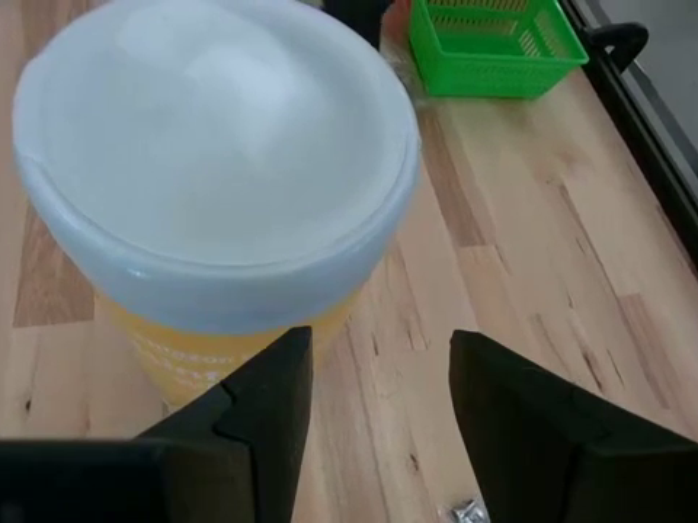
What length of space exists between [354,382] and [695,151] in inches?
87.04

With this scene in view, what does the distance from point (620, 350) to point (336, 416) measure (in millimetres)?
230

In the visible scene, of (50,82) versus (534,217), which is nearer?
(50,82)

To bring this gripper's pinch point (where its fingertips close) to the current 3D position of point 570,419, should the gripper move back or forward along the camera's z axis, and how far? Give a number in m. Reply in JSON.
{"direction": "back", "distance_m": 0.045}

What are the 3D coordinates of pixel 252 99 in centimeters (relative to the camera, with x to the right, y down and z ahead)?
(-2.7, -4.4, 12.9)

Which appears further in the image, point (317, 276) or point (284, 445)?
point (317, 276)

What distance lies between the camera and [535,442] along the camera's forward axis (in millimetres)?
69

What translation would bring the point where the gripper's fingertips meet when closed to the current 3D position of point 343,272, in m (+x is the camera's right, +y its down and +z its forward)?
(-0.009, -0.016, 0.009)

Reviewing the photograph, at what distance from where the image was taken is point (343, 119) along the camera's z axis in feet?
0.43

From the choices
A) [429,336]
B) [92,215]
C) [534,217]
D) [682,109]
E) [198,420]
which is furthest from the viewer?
[682,109]

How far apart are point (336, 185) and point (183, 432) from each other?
3.03 inches

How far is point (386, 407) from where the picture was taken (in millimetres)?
310

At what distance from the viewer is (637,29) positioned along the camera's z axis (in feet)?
1.70

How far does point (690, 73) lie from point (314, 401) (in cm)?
265.7

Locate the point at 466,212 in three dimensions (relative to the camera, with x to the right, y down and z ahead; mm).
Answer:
(98, -41, 400)

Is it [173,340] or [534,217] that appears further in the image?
[534,217]

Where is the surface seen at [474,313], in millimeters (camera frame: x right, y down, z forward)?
(94, 39, 357)

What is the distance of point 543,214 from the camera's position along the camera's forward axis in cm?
41.7

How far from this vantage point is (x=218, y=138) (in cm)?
12.1

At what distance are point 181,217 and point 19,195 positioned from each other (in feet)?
0.96

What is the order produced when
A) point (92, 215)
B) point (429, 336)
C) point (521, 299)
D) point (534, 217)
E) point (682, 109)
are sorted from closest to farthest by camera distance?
1. point (92, 215)
2. point (429, 336)
3. point (521, 299)
4. point (534, 217)
5. point (682, 109)

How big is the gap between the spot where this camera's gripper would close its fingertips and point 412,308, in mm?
242

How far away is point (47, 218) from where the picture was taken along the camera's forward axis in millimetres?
105

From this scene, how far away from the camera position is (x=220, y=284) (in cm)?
10.5

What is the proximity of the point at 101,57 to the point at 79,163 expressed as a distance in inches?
1.39

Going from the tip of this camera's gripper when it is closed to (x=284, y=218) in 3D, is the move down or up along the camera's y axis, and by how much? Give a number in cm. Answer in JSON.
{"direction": "up", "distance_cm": 2.9}

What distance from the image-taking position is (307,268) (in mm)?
111
